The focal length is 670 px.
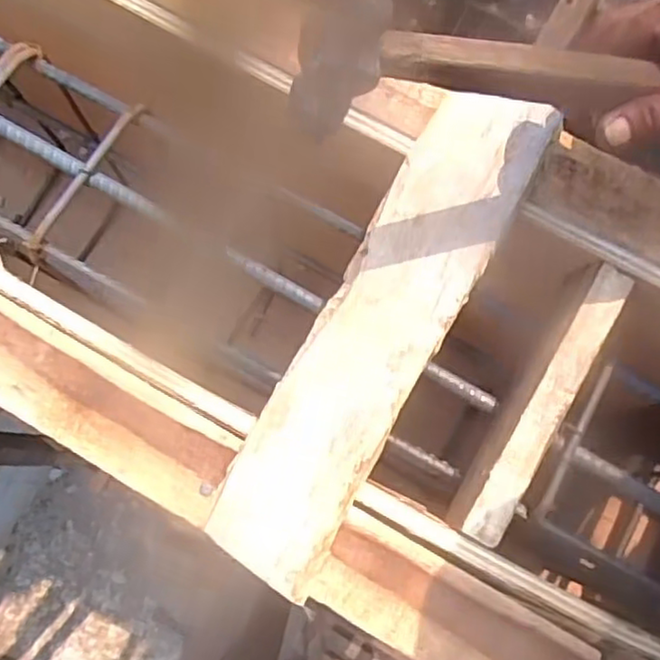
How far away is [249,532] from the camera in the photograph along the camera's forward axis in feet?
1.258

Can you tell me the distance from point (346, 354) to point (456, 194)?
4.95 inches

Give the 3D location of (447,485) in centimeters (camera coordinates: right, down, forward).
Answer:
(8.2, 10.8, 46.8)

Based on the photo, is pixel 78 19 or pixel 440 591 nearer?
pixel 440 591

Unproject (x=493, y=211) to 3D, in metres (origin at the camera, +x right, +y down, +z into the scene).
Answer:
(0.104, -0.076, 0.428)

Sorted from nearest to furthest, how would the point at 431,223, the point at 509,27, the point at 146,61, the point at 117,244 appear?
the point at 431,223 < the point at 146,61 < the point at 117,244 < the point at 509,27

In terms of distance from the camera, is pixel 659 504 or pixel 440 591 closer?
pixel 440 591

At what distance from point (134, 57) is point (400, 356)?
0.340 meters

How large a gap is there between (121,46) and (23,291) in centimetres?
22.7

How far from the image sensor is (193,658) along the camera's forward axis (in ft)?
2.916

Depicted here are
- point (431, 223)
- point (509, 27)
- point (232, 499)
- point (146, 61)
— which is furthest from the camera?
point (509, 27)

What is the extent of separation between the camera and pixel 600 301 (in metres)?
0.434

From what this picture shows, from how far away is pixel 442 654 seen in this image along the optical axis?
15.33 inches

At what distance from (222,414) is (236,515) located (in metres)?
0.066

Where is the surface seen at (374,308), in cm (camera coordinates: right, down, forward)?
(2.7, -1.3, 41.3)

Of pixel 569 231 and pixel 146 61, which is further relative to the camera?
pixel 146 61

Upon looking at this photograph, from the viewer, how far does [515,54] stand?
32.5 cm

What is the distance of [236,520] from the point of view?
1.260 ft

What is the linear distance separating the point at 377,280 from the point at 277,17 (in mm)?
247

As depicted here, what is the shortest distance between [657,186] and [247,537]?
349mm

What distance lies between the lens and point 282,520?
38.6 centimetres

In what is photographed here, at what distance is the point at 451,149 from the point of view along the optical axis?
436 mm

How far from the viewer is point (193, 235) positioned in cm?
63.9
